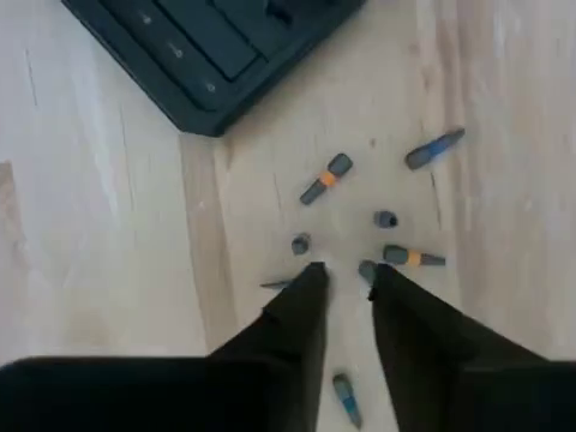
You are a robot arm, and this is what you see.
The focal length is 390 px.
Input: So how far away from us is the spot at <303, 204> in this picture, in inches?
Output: 6.1 inches
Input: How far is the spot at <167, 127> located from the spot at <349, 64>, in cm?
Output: 7.7 centimeters
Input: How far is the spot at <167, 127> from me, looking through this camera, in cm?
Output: 15.8 centimeters
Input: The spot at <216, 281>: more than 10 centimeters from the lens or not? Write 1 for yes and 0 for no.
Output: 1
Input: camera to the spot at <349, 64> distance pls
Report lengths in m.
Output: 0.151 meters
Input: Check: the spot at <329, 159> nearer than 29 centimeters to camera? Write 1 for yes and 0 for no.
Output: 1
